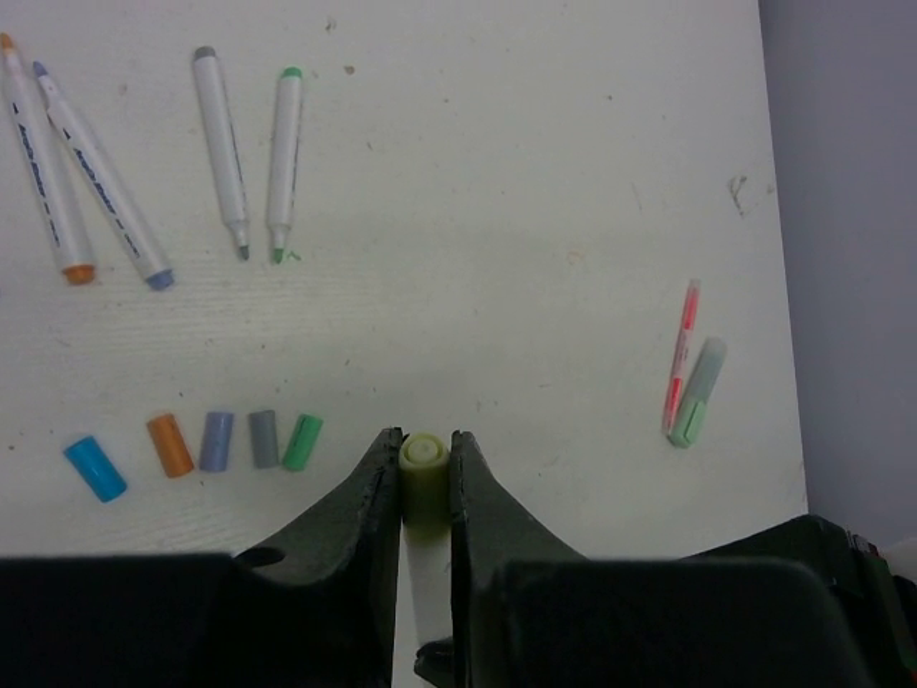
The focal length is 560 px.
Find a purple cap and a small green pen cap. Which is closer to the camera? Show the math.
Purple cap: at (218, 426), depth ≈ 28.7 cm
Small green pen cap: at (692, 412), depth ≈ 51.3 cm
Depths: 28.7 < 51.3
Answer: purple cap
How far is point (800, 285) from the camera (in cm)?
69.9
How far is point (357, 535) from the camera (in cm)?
8.2
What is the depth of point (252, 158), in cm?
31.0
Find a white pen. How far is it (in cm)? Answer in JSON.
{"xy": [132, 228], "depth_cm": 26.7}
